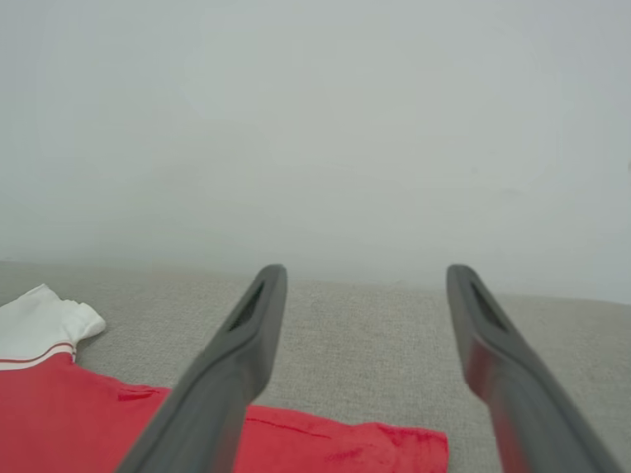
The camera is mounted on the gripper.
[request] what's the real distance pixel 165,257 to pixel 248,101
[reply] Approx. 12.6 inches
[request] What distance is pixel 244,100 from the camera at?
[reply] Approx. 23.7 inches
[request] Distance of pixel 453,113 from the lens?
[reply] Approx. 20.8 inches
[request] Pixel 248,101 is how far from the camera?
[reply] Approx. 23.7 inches
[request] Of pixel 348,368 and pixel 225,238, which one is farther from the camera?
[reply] Pixel 225,238
